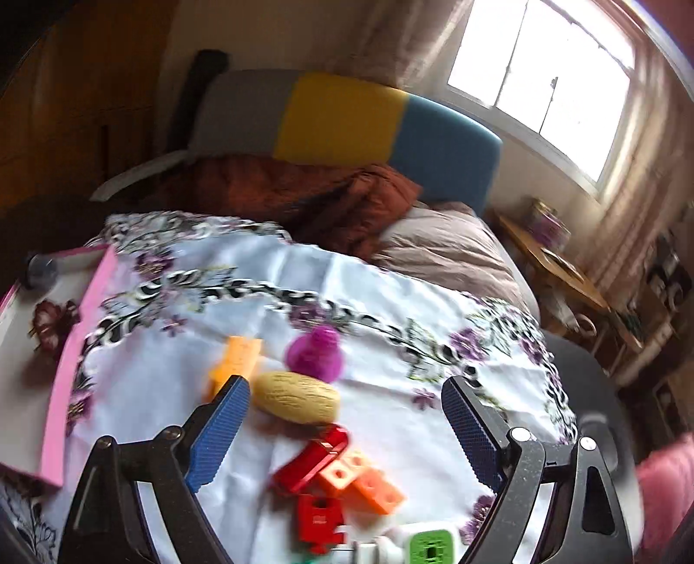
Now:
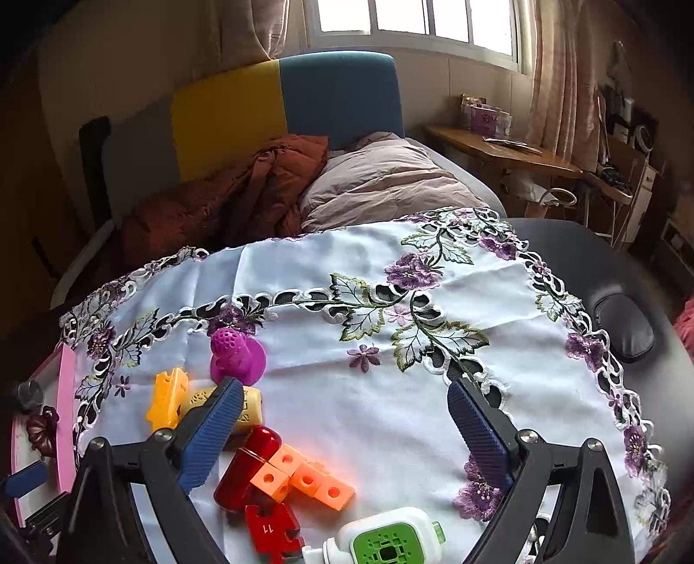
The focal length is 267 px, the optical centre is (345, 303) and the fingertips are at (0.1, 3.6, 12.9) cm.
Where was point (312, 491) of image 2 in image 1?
[371, 494]
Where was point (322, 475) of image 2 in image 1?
[383, 481]
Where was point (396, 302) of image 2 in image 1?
[453, 364]
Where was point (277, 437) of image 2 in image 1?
[351, 438]
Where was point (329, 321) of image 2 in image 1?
[402, 357]
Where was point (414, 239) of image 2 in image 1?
[475, 318]
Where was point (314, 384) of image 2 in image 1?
[381, 404]
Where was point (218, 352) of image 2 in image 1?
[316, 345]
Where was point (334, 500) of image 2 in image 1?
[388, 505]
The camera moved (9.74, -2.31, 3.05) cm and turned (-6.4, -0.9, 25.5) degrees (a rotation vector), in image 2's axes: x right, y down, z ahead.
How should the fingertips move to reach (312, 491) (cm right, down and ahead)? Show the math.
In image 1: (371, 494)
Lens distortion: too large to triangulate
Depth ≈ 14.1 cm
Right of the camera ≈ -2.2 cm
Down from the camera ≈ 12.2 cm
Offset = (right, down, depth) - fingertips = (-2.2, 12.2, 14.1) - (0.1, 3.6, 12.9) = (-2.3, 8.6, 1.2) cm
Between the fingers? no
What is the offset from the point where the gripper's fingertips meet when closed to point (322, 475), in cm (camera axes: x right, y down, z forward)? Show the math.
In image 1: (383, 481)
Lens distortion: too large to triangulate
Depth ≈ 14.7 cm
Right of the camera ≈ -1.5 cm
Down from the camera ≈ 11.2 cm
Offset = (right, down, depth) - fingertips = (-1.5, 11.2, 14.7) - (0.1, 3.6, 12.9) = (-1.6, 7.6, 1.8) cm
Between the fingers? no
